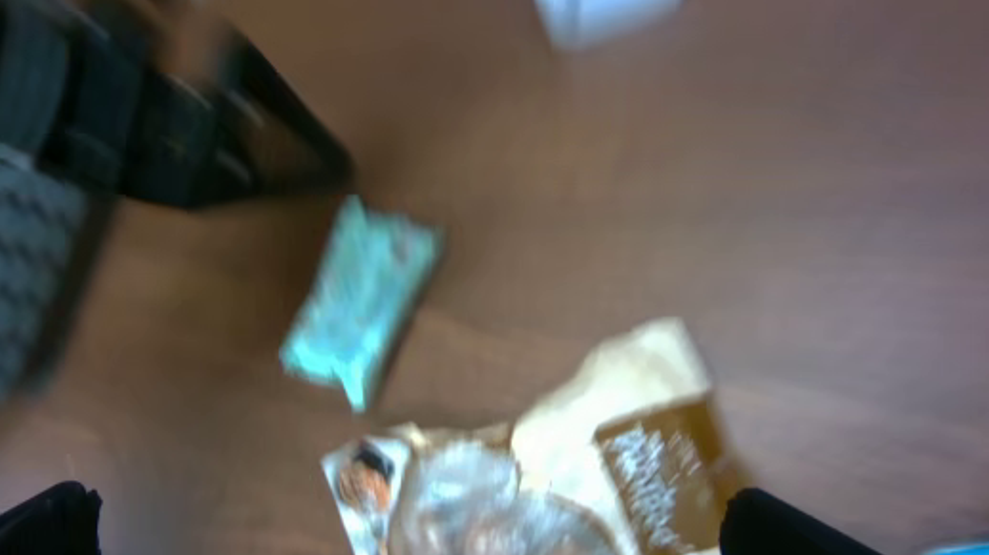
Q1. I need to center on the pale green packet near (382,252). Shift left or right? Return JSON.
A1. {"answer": "left"}

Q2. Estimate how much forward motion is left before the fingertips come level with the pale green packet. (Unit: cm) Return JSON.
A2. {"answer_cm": 32.4}

